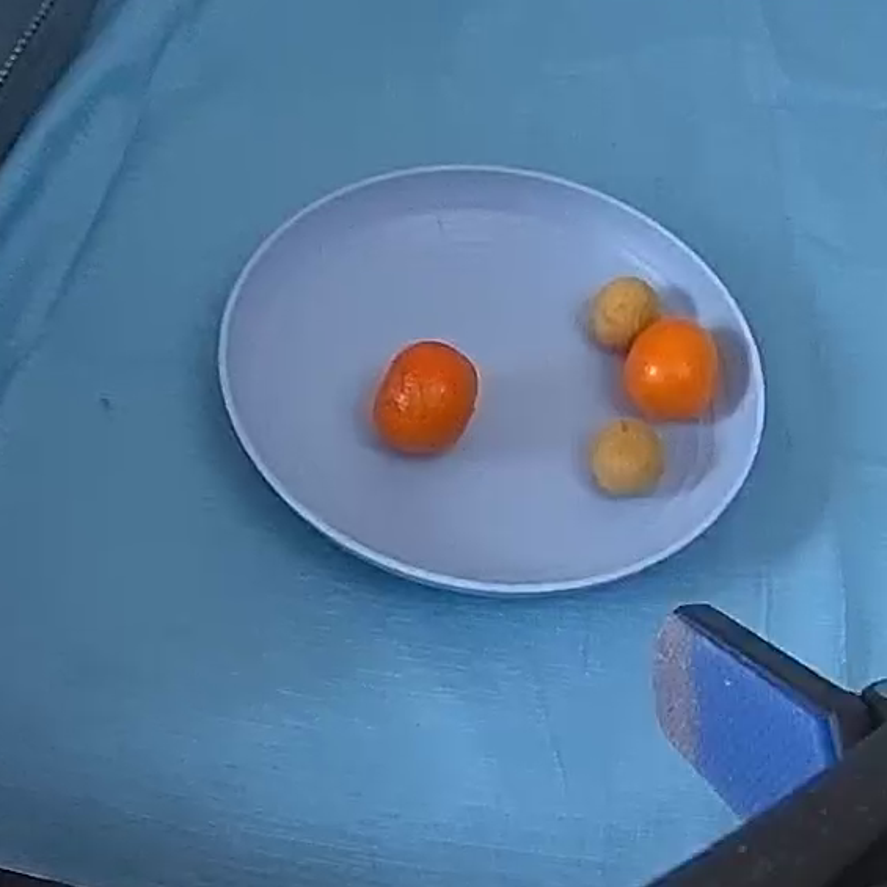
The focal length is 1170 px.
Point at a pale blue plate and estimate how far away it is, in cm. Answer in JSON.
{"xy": [485, 264], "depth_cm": 45.8}
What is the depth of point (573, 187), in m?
0.461
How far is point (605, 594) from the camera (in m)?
0.368
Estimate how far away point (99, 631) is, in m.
0.366
